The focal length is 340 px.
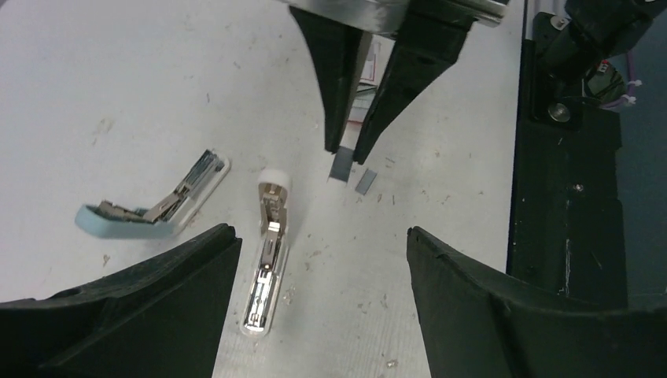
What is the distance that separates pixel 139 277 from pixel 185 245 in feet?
0.094

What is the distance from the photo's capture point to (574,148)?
1.443 feet

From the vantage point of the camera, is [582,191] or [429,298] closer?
[429,298]

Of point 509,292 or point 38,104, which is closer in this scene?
point 509,292

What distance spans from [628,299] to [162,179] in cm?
54.2

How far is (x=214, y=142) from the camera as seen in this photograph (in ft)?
1.329

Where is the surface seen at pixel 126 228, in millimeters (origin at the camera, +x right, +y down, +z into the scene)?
(-168, 29, 276)

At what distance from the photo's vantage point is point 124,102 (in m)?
0.414

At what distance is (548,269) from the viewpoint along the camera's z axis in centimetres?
38.3

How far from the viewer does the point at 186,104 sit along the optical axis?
0.420 m

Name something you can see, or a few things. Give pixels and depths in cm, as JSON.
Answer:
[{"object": "metal rail", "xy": [267, 260], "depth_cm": 34.6}]

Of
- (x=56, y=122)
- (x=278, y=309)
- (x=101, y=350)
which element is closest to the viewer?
(x=101, y=350)

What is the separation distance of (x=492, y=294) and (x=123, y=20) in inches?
21.98

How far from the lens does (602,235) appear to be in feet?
1.312

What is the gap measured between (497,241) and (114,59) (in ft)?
1.724

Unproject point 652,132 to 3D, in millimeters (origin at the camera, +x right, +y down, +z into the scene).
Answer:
(437, -82, 458)

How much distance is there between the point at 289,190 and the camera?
0.278 metres

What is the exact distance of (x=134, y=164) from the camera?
38.8 cm
